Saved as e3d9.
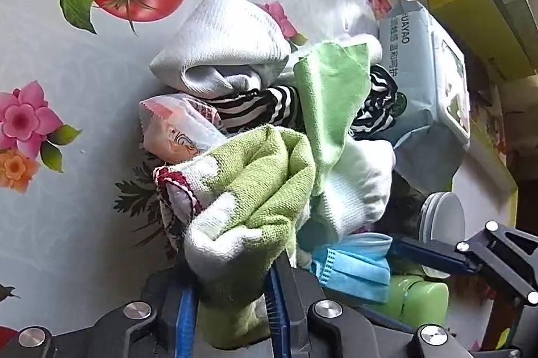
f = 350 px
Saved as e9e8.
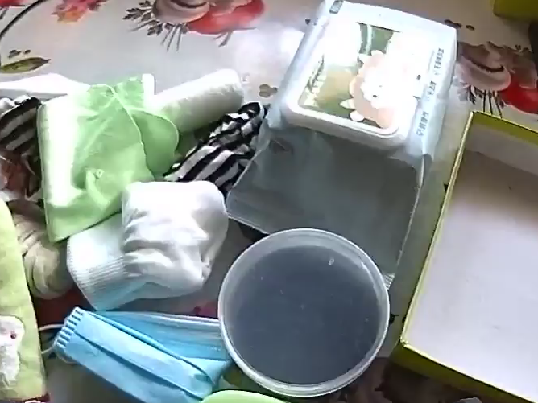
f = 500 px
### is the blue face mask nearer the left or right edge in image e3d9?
Right

